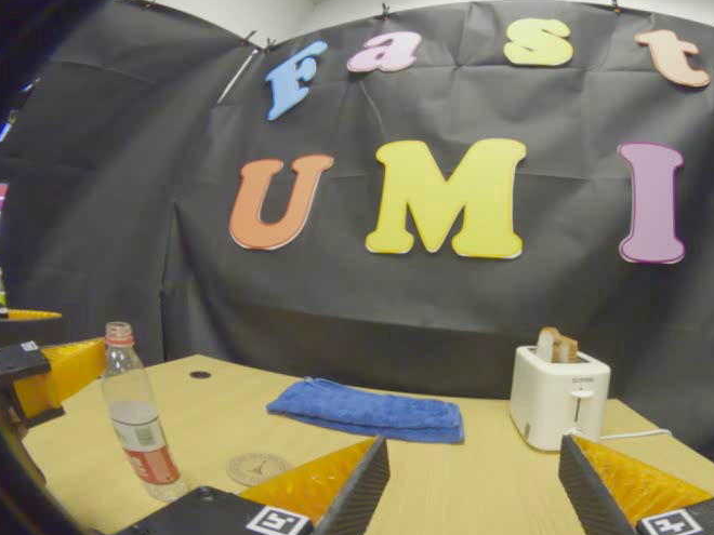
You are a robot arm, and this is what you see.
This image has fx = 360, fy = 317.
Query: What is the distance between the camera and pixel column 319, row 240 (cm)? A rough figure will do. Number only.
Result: 86
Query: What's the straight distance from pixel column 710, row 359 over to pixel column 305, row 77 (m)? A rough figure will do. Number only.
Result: 1.49
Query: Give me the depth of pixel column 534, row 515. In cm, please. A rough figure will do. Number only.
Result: 26
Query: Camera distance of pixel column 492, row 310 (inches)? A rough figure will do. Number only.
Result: 26
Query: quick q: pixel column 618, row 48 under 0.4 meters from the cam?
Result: Nope
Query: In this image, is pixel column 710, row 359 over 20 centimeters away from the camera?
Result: Yep
